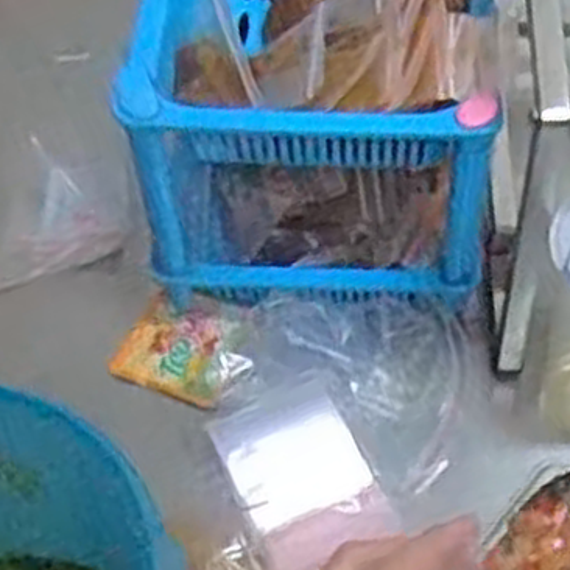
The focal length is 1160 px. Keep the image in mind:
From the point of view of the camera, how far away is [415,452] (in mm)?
669

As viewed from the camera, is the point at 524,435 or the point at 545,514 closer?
the point at 545,514

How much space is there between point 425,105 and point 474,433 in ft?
0.692

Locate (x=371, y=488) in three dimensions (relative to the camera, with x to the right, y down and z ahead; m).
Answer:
(0.048, 0.113, 0.651)

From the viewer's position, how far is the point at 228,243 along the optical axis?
76.2 cm

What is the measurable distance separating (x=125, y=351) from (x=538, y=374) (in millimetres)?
255

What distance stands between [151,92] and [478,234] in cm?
21.8

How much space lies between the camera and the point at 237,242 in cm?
76.3

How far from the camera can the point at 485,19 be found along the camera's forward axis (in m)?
0.618

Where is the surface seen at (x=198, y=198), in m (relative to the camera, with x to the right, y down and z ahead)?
(-0.057, -0.057, 0.771)

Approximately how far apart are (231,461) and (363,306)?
0.124m

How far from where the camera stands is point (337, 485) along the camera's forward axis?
663mm

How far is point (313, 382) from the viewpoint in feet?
2.285

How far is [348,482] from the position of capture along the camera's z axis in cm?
66.3

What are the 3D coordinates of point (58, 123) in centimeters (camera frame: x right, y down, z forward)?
(-16.0, -11.4, 82.9)

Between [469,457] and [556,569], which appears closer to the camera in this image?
[556,569]

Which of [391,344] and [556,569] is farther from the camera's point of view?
[391,344]

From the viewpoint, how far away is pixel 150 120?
0.590 m

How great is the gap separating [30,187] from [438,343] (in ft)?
0.983

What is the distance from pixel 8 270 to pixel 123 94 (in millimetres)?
206

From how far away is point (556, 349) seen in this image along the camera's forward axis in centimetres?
68.6
